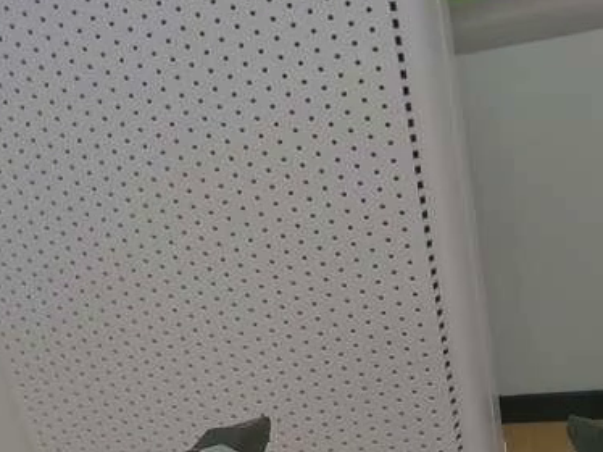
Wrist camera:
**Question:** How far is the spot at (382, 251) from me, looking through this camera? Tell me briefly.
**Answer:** In this image, the depth of the spot at (382, 251) is roughly 58.8 cm.

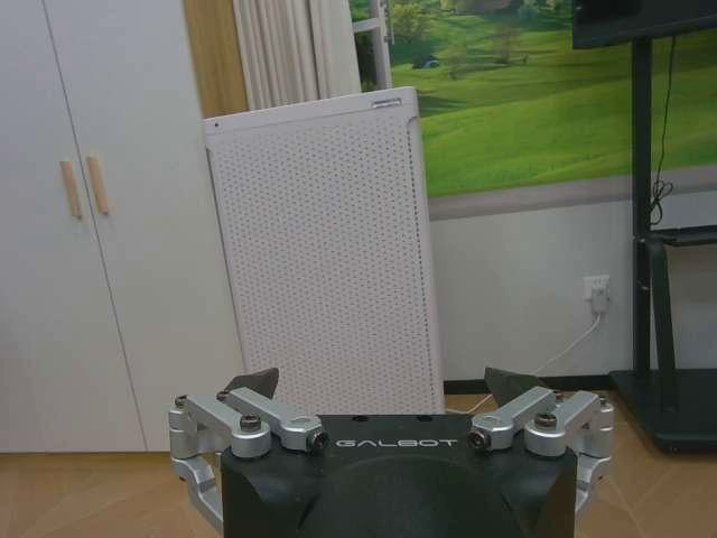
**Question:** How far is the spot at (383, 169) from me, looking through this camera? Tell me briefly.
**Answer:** In this image, the depth of the spot at (383, 169) is roughly 107.0 cm.

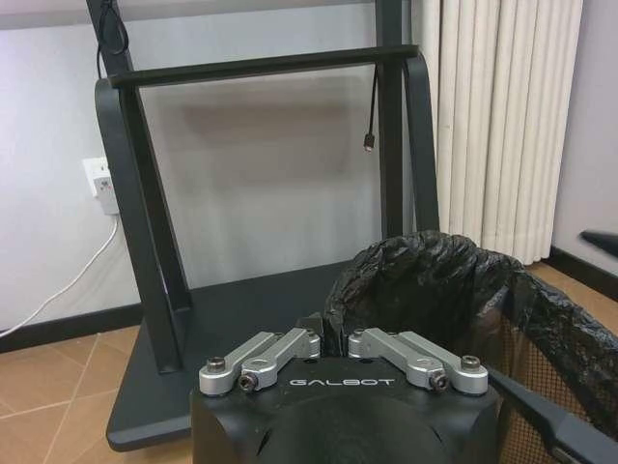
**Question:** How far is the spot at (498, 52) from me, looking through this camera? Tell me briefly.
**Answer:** In this image, the depth of the spot at (498, 52) is roughly 79.1 cm.

